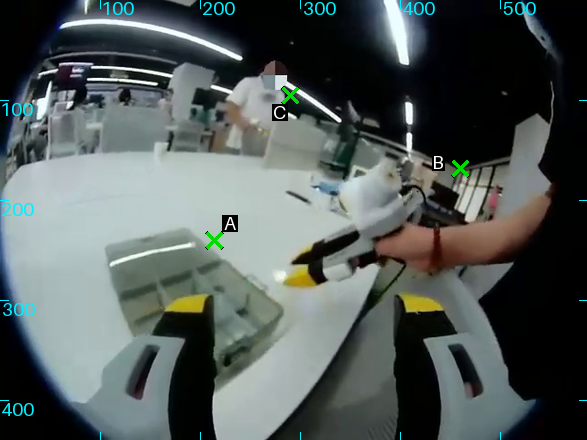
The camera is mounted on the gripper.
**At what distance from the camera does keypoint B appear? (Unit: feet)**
About 15.1 ft

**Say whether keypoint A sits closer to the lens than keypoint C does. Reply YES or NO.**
YES

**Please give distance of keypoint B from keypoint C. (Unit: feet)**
About 18.6 ft

